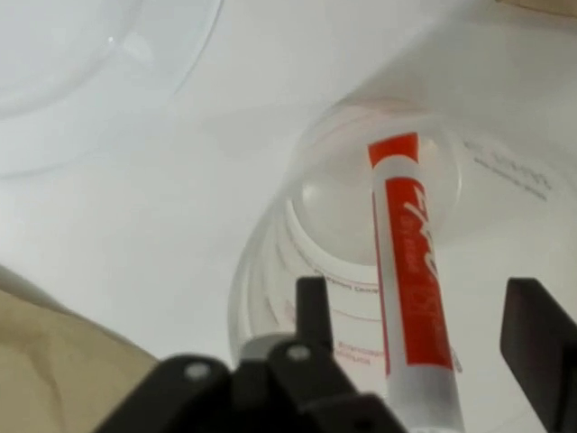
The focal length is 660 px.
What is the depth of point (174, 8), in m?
0.220
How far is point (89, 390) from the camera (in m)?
0.267
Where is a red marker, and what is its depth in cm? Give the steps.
Location: (408, 262)
Opposite edges: (379, 292), (438, 283)
Size in the image = √((438 - 379)² + (292 - 283)²) = 60 px
Actual size ≈ 1.7 cm
Depth = focal length × actual size / size in the image = 660 × 1.7 / 60 = 18.7 cm
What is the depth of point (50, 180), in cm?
24.1
